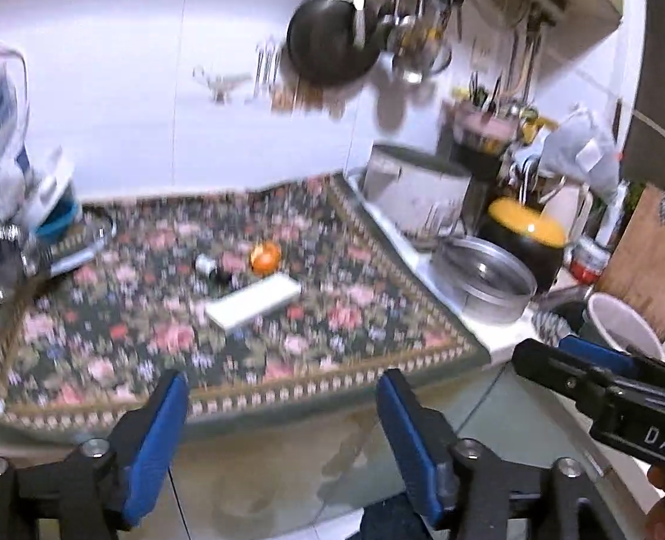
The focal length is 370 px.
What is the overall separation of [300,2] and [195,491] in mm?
962

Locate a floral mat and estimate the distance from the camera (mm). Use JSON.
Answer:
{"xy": [140, 341], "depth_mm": 423}

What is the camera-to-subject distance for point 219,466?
0.450 meters

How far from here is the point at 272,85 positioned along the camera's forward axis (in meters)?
0.724

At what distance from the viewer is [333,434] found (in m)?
0.520

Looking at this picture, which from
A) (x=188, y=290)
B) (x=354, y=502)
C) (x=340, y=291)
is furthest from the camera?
(x=354, y=502)

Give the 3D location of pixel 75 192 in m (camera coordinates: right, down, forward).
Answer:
(-0.549, -0.177, 0.640)

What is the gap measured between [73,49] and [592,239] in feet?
4.796

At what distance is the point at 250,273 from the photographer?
0.610 metres

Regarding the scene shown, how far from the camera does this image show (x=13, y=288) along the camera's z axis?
0.376 m

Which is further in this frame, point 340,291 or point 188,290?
point 340,291

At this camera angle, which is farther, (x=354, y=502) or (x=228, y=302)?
(x=354, y=502)

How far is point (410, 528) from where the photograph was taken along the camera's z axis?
91.9 cm

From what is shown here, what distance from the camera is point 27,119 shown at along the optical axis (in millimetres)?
502

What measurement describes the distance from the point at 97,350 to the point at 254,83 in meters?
0.614

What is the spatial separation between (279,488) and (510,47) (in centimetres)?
133.2

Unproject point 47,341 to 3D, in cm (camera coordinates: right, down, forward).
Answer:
(-37.4, 9.4, 37.0)

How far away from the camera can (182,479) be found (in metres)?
0.438
